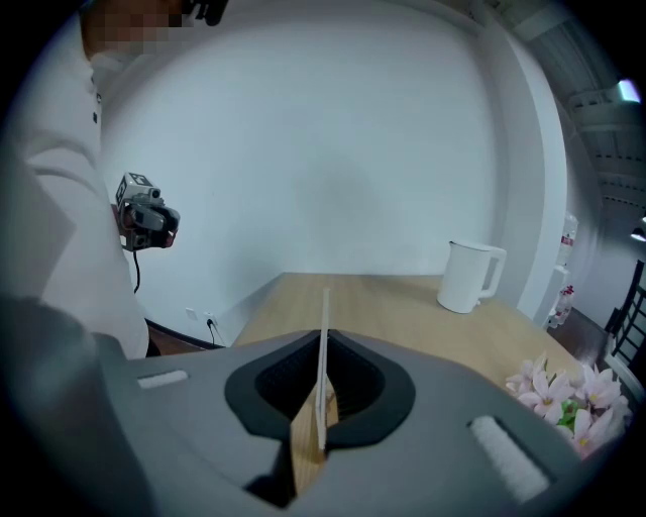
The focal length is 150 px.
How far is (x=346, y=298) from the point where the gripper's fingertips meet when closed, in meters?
0.45

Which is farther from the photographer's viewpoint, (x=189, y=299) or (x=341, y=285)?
(x=189, y=299)

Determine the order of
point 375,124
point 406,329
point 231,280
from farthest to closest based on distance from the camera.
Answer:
point 231,280, point 375,124, point 406,329

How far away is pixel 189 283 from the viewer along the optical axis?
2.598ft

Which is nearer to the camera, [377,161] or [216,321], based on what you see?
[377,161]

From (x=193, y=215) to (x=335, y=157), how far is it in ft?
2.57

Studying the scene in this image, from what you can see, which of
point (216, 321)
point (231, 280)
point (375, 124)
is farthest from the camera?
point (216, 321)

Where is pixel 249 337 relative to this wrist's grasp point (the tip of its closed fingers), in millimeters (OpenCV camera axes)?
(-185, 154, 239)

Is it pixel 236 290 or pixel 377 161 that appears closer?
pixel 377 161

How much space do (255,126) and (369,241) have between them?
2.433ft

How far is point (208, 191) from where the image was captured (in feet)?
2.03

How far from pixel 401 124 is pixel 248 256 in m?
0.94

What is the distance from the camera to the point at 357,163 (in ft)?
1.86

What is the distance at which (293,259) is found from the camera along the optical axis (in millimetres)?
708

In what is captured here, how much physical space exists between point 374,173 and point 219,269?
912 mm

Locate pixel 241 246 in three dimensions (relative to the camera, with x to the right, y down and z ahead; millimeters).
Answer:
(-409, -54, 701)

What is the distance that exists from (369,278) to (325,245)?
0.25 m

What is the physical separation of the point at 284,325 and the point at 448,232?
832 millimetres

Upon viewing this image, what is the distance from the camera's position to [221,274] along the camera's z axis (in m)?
0.76

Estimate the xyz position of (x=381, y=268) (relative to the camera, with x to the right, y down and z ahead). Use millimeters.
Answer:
(272, 50, 705)

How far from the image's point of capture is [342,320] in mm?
425

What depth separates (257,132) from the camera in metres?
0.54

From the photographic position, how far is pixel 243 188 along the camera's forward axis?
615 millimetres

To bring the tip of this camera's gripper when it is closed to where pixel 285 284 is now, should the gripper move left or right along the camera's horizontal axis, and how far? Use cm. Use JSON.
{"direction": "left", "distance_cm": 16.0}

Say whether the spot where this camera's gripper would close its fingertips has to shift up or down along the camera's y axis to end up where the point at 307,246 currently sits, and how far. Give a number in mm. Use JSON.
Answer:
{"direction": "up", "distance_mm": 103}

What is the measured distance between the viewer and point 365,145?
54.3cm

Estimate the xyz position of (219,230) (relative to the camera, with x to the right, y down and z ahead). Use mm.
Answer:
(-531, -137, 680)
